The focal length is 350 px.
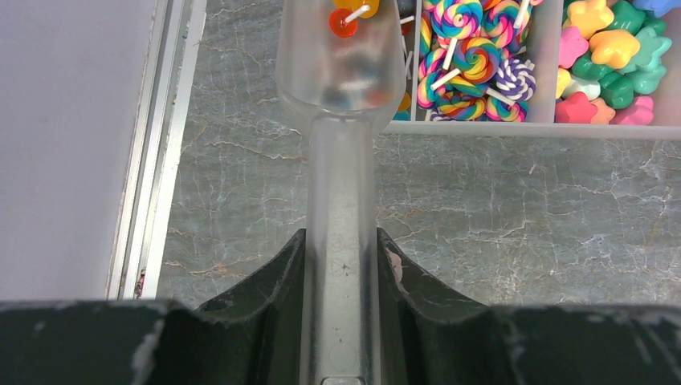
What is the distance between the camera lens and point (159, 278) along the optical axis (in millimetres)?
285

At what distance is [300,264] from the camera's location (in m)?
0.11

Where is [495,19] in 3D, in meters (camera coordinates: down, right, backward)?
(-0.098, 0.085, -0.194)

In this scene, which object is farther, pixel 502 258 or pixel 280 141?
pixel 280 141

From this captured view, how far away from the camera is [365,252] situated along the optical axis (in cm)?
12.2

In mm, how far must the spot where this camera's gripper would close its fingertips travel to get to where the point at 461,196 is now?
126

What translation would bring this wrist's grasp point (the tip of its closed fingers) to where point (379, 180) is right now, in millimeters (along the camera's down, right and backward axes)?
(-28, 26, -102)

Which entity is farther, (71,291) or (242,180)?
(71,291)

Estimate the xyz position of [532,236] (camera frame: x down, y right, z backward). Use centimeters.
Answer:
(2.9, 12.8, -23.7)

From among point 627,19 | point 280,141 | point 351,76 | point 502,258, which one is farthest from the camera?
point 280,141

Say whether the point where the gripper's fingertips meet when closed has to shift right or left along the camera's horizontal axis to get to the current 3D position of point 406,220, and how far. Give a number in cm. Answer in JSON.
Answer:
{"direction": "right", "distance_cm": 4.6}

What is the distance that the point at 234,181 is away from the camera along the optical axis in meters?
0.27

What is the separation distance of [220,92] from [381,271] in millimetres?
221

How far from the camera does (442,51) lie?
0.20m

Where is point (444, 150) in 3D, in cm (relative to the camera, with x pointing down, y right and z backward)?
(-3.0, 6.9, -24.3)

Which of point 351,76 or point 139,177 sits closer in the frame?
point 351,76

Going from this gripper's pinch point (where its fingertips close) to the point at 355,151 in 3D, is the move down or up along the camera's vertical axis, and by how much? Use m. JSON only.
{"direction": "up", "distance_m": 0.035}

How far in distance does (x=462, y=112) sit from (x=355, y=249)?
0.412ft

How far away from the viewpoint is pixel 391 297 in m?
0.08

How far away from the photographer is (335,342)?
0.11m

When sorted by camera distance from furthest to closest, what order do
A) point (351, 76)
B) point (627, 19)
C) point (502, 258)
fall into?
point (502, 258), point (627, 19), point (351, 76)

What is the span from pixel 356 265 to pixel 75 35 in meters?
0.28

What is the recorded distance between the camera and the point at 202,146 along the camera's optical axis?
0.890ft

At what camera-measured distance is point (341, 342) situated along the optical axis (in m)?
0.11

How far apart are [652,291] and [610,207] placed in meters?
0.06

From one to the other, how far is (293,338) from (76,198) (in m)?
0.30

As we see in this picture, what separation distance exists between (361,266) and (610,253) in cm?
20.5
